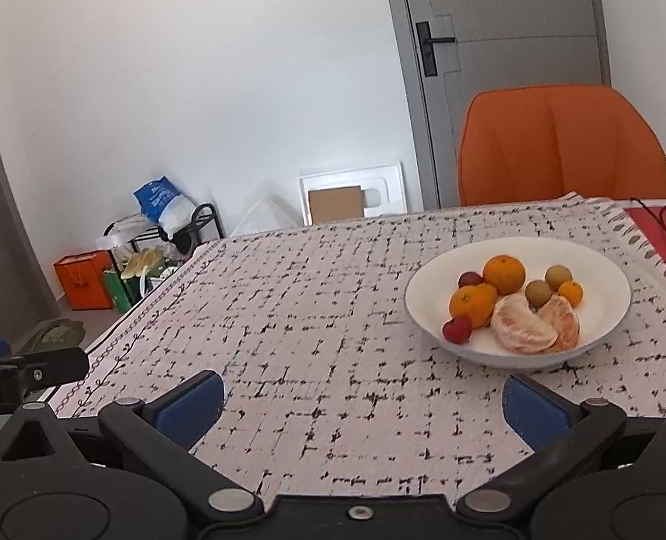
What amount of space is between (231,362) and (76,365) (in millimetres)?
224

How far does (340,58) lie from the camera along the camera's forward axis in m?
1.676

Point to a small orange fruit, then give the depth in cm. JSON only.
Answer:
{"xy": [571, 292], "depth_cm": 35.0}

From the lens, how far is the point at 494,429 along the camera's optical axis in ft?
0.890

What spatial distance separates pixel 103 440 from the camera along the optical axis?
78mm

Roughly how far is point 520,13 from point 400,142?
0.763 m

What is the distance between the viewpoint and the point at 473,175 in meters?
0.794

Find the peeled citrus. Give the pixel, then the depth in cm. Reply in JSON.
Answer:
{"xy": [534, 324], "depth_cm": 32.1}

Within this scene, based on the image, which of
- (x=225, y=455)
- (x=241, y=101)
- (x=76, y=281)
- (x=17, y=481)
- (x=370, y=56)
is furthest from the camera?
(x=76, y=281)

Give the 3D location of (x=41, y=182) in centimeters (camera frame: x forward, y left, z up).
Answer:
(229.0, 186.3, 55.3)

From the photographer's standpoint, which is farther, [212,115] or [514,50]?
[212,115]

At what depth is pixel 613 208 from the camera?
510 mm

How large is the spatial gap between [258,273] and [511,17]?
154.2 cm

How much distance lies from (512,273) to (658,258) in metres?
0.178

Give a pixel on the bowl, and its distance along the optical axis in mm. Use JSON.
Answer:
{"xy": [612, 305], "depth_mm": 314}

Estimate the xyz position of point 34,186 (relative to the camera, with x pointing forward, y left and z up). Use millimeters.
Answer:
(2316, 1941, 538)

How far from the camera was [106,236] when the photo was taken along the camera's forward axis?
209.1 cm

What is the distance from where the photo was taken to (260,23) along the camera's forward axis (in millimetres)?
1670

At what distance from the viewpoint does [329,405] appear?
0.334 meters

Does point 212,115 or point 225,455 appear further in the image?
point 212,115
